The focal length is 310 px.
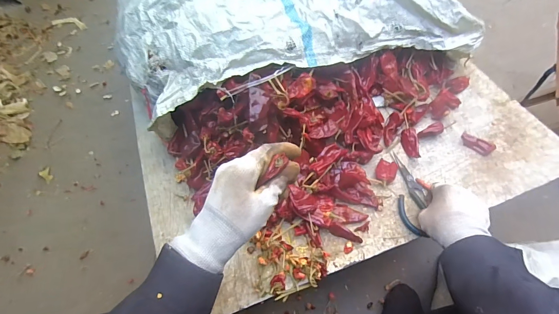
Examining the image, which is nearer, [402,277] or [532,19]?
[402,277]

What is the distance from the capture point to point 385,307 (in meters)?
0.72

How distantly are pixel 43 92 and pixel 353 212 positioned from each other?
1.14 meters

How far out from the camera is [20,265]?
2.716 feet

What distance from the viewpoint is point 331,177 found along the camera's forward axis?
577mm

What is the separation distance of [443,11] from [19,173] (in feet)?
3.95

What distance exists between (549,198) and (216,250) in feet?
3.15

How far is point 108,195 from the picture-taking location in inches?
36.50

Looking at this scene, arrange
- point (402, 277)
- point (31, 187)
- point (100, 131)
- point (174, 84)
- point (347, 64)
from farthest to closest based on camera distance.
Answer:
point (100, 131)
point (31, 187)
point (402, 277)
point (347, 64)
point (174, 84)

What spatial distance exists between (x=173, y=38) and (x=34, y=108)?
2.731 feet

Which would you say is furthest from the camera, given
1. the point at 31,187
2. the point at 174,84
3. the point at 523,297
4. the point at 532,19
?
the point at 532,19

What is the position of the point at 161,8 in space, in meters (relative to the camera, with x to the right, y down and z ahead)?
(-0.210, -0.264, 0.548)

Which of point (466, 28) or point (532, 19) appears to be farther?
point (532, 19)

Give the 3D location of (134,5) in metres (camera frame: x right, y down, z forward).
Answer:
(-0.262, -0.274, 0.556)

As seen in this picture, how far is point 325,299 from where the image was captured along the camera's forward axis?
763 mm

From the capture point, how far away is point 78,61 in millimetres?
1171

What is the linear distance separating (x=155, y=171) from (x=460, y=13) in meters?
0.67

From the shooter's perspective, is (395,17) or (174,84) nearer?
(174,84)

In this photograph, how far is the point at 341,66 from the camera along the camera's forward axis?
23.79 inches

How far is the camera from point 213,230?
1.005ft

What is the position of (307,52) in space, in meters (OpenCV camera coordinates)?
(0.048, -0.180, 0.530)

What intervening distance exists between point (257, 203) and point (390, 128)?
41.8cm

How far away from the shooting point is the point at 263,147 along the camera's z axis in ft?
1.11
